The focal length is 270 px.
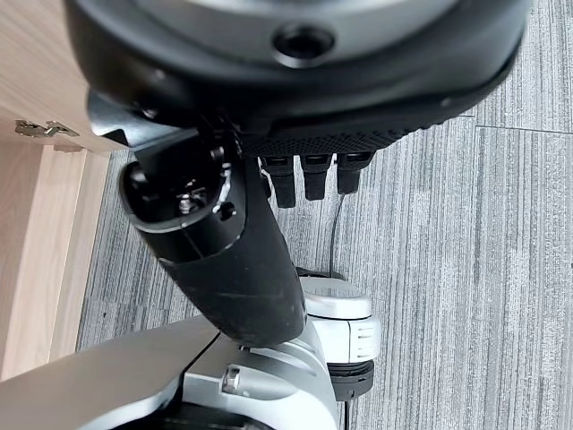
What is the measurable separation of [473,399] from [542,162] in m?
0.501

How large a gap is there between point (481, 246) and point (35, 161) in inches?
37.28

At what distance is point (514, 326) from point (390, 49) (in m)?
0.697

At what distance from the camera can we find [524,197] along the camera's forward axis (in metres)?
0.563

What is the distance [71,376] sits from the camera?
0.087 metres

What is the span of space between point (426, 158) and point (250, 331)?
2.027 feet

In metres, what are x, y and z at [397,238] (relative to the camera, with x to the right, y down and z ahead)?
(0.234, 0.030, 0.578)

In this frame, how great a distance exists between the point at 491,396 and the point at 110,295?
0.821 meters

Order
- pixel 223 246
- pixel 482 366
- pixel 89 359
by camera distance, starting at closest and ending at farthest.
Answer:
pixel 223 246, pixel 89 359, pixel 482 366

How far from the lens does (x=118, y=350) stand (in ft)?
0.337

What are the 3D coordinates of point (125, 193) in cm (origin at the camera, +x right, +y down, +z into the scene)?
(-3.5, -0.7, 5.9)

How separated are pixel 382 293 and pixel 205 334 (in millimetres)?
510

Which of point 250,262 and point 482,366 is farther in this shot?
point 482,366

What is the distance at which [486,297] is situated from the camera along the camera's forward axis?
551mm

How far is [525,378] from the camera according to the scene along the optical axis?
52.7cm

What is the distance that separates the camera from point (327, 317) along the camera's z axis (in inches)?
10.12

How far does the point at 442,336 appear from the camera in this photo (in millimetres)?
552

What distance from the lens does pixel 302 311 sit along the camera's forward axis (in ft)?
0.374

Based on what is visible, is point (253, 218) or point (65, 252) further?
point (65, 252)

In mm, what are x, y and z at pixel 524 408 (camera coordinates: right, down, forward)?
(459, 356, 522)

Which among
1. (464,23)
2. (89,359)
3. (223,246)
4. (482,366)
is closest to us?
(464,23)

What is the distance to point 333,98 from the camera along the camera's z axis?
0.157 ft

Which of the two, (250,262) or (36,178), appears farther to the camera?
(36,178)
